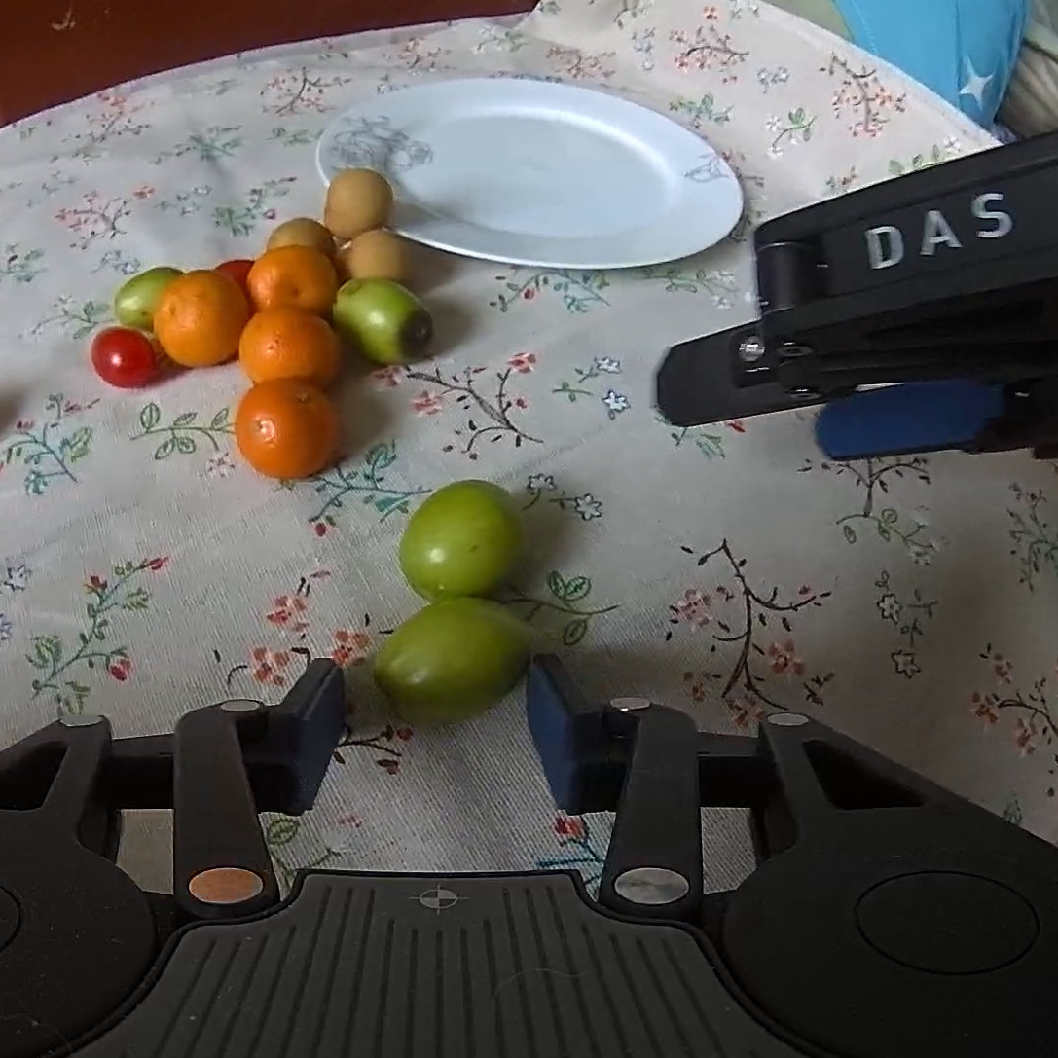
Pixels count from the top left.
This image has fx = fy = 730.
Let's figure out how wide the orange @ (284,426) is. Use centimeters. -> 3.0 cm
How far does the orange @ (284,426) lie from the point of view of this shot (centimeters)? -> 20.0 cm
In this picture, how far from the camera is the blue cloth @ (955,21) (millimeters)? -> 241 mm
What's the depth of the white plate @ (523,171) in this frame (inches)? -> 13.0 in
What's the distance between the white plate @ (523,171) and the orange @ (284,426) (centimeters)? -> 21.0 cm
